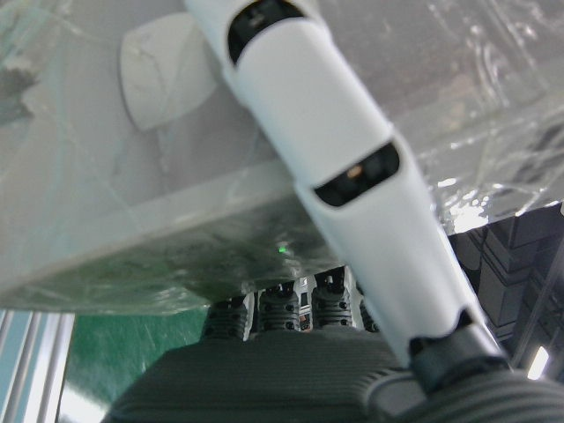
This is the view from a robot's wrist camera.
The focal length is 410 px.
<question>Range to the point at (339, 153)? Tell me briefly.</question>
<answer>The estimated depth of the point at (339, 153) from the camera is 6.2 cm.</answer>
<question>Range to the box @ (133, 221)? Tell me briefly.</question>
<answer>The estimated depth of the box @ (133, 221) from the camera is 8.8 cm.</answer>
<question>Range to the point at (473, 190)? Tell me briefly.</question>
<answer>The estimated depth of the point at (473, 190) from the camera is 10.1 cm.</answer>
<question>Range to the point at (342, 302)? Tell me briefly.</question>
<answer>The estimated depth of the point at (342, 302) from the camera is 17.3 cm.</answer>
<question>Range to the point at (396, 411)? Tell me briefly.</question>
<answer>The estimated depth of the point at (396, 411) from the camera is 7.0 cm.</answer>
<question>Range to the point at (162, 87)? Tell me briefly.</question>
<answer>The estimated depth of the point at (162, 87) from the camera is 9.2 cm.</answer>
